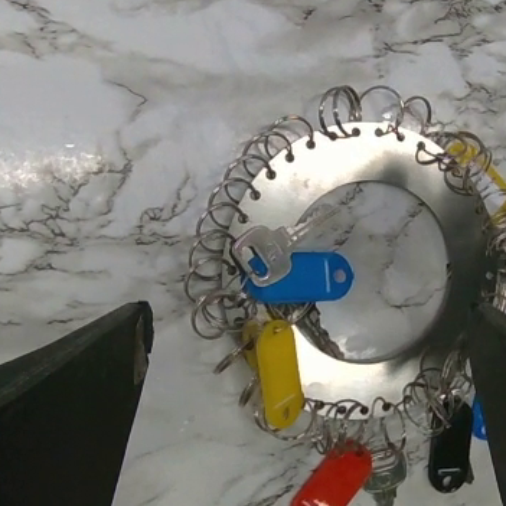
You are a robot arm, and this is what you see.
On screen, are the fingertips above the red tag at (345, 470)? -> yes
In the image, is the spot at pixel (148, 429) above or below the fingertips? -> below
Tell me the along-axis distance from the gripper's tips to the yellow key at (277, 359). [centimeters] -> approximately 3.6 cm
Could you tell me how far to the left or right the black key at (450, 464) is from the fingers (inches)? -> 2.6 in right
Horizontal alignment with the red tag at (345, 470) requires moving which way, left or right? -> right
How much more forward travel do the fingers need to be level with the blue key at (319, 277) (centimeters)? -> approximately 6.9 cm
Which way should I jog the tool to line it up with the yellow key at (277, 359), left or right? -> left
